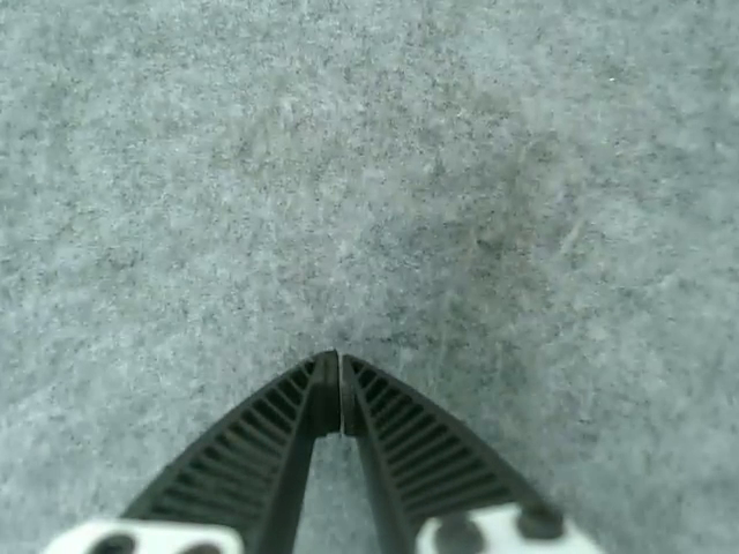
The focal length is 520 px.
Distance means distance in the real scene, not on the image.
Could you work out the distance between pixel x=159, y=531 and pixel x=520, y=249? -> about 5.2 in
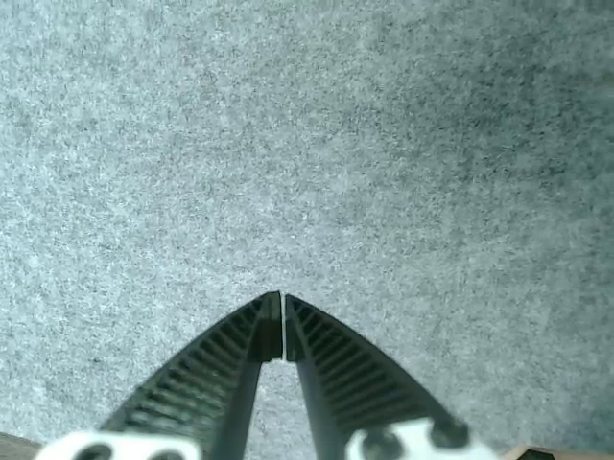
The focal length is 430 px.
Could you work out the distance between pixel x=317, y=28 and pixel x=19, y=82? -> about 7.6 in
